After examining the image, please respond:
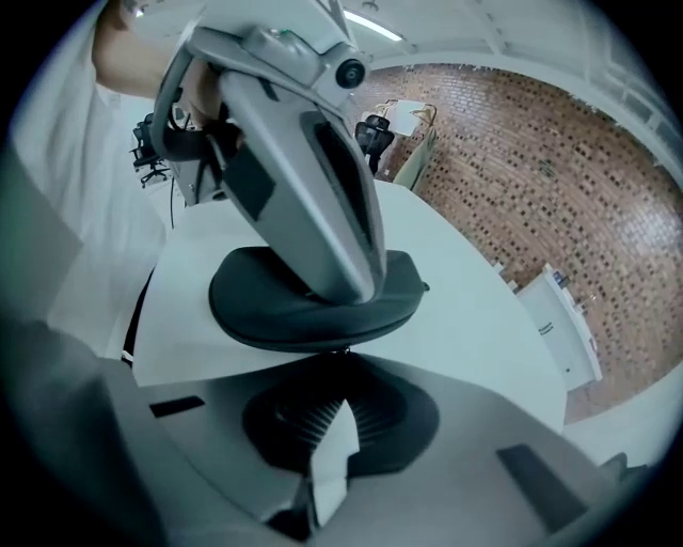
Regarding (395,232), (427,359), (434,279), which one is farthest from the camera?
(395,232)

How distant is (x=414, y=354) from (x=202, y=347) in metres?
0.195

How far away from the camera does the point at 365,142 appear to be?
161.4cm

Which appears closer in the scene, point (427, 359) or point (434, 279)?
point (427, 359)

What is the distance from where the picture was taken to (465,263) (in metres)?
0.292

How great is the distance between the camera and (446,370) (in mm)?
139

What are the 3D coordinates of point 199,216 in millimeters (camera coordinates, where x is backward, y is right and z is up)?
(-199, -231, 92)

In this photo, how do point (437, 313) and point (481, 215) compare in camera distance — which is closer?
point (437, 313)

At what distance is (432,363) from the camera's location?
14.2cm

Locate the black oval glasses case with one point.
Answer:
(266, 309)

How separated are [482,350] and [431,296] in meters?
0.104

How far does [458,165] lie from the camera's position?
4.733 feet

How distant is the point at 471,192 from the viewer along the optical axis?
1.410m

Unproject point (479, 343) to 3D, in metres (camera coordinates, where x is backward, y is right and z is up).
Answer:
(-0.169, 0.183, -0.094)

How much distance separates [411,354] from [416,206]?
42.0 cm

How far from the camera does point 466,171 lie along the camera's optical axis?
1.380m

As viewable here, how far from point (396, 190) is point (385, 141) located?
177.8 centimetres

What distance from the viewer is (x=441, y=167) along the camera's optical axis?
1.635 m
